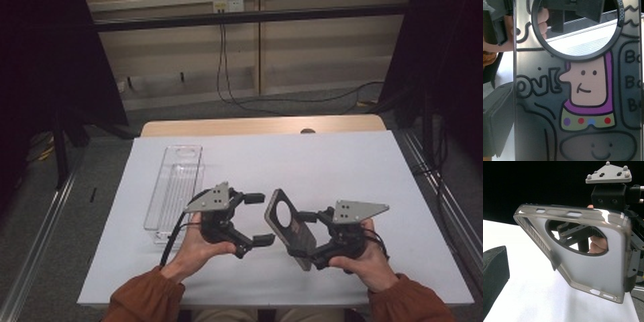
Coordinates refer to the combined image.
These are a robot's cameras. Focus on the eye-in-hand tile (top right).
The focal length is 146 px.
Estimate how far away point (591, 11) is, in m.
0.147
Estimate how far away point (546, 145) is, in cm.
7.8
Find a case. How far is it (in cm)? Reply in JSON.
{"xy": [579, 93], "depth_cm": 7.6}
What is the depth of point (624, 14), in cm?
7.6
